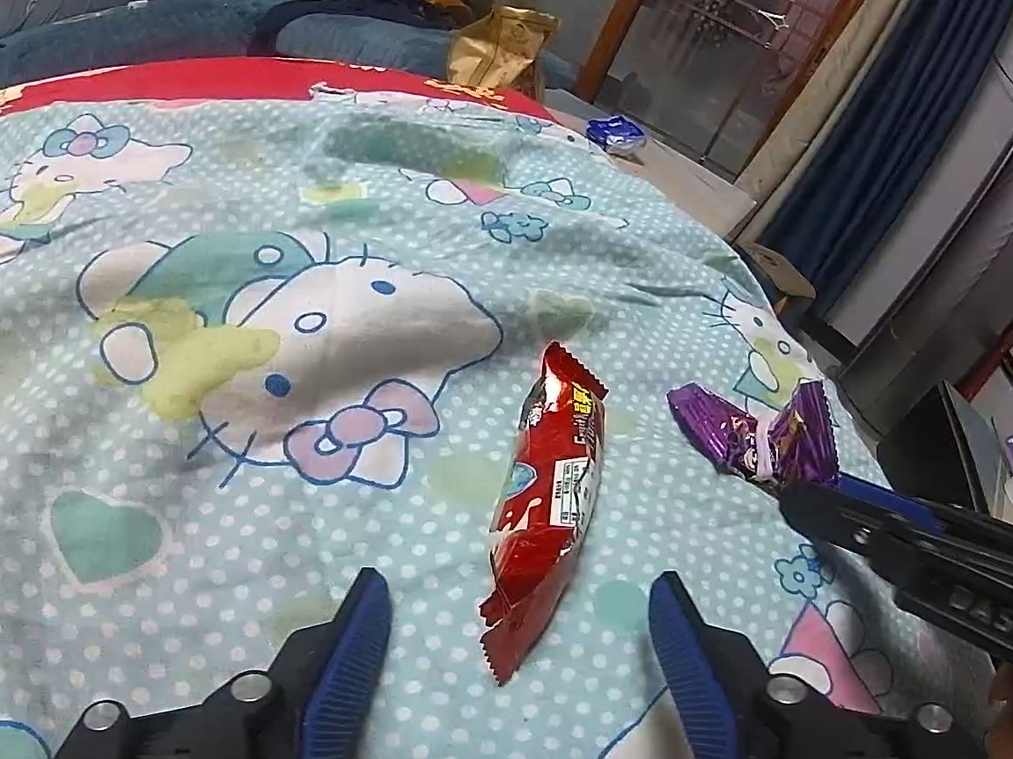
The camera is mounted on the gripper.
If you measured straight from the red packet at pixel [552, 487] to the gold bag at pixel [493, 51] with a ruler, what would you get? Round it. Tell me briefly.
About 89 cm.
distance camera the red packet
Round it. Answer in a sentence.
It's 14 cm away.
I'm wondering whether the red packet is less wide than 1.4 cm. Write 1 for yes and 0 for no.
0
